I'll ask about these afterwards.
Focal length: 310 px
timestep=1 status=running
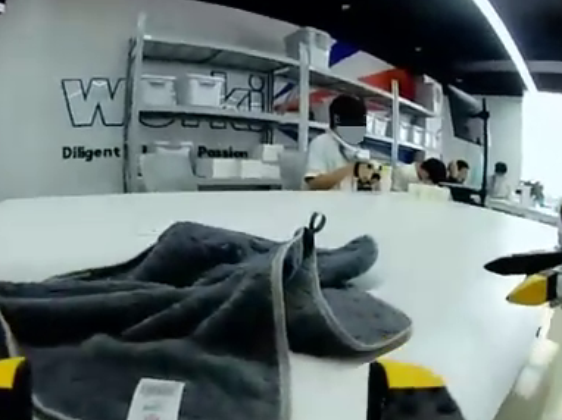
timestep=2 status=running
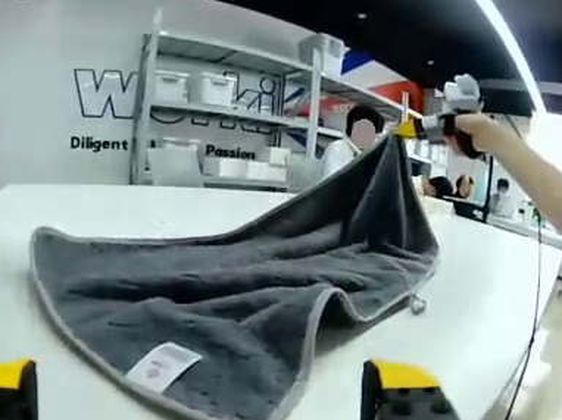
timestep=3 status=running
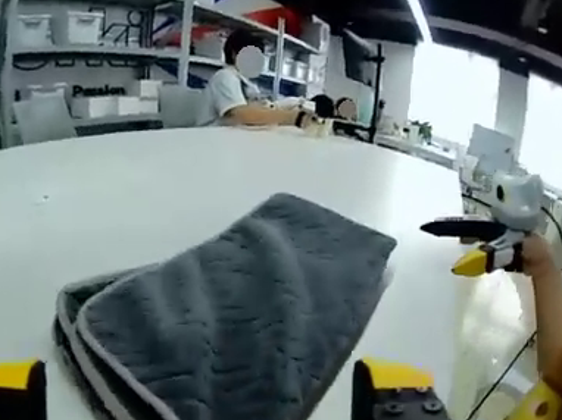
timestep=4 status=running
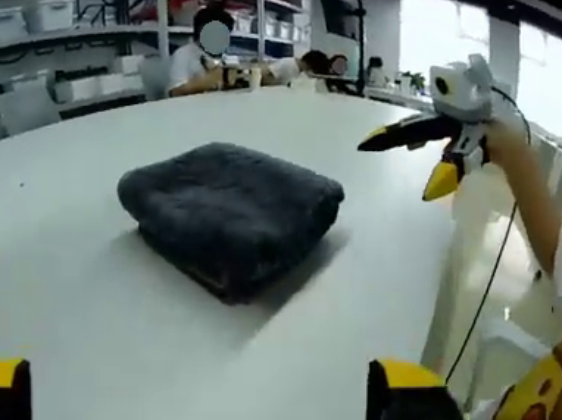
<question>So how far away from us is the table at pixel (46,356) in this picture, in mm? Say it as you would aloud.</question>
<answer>one hundred sixty-two millimetres</answer>
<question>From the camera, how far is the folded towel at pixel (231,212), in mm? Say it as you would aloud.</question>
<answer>two hundred sixty-five millimetres</answer>
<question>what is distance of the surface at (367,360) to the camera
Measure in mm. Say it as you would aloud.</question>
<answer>two hundred eight millimetres</answer>
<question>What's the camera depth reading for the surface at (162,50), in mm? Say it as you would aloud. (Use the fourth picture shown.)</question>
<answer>two thousand three hundred thirty-five millimetres</answer>
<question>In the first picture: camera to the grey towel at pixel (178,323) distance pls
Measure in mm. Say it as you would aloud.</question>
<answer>two hundred thirty-seven millimetres</answer>
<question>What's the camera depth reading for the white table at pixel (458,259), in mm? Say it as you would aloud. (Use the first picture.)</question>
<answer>five hundred ninety-nine millimetres</answer>
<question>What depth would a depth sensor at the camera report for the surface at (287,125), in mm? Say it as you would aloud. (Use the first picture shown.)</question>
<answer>three thousand two hundred twenty-two millimetres</answer>
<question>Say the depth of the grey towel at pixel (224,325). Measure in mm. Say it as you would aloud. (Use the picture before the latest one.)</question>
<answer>two hundred two millimetres</answer>
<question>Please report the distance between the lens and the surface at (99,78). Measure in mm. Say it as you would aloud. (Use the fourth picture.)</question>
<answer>one thousand nine hundred sixty-nine millimetres</answer>
